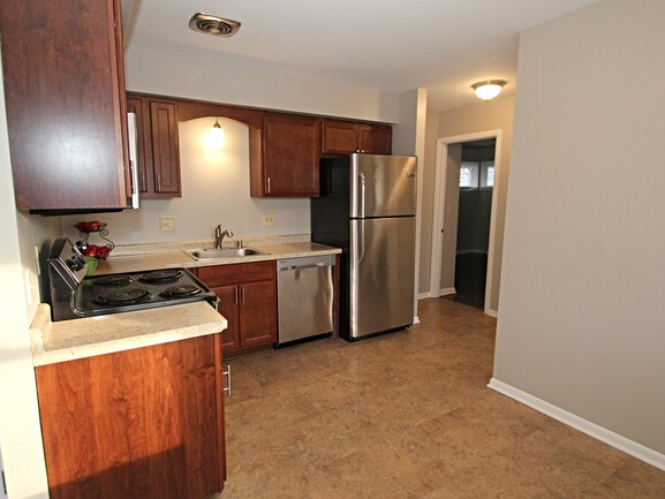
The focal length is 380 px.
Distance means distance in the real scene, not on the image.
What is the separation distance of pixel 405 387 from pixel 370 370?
0.34 m

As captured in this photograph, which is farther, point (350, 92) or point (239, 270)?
point (350, 92)

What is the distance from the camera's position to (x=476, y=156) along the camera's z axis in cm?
807

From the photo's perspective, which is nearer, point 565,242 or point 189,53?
point 565,242

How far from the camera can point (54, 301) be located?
4.98ft

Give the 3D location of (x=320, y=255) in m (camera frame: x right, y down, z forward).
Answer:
(-0.10, 0.05, 3.39)

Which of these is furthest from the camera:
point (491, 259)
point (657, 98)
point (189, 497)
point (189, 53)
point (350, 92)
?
point (491, 259)

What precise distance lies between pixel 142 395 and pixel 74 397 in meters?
0.22

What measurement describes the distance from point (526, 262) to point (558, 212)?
1.22ft

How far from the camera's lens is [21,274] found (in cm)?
118

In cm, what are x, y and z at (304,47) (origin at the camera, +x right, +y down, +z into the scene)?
(-20, -143, 268)

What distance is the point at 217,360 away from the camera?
155 cm

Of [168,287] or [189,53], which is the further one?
[189,53]

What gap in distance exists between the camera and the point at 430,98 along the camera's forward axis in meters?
4.08

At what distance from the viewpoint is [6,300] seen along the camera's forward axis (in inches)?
46.2

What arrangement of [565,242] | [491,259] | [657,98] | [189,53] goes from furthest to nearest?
[491,259] → [189,53] → [565,242] → [657,98]

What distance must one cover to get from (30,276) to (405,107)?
3462 millimetres

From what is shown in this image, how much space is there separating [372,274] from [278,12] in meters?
2.21

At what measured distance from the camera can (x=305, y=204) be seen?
3.97 m

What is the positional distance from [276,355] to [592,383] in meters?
2.25

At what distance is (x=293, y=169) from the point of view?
3495mm

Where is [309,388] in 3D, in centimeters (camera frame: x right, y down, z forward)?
(-17, 99, 270)

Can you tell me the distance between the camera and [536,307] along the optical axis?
2.45 m
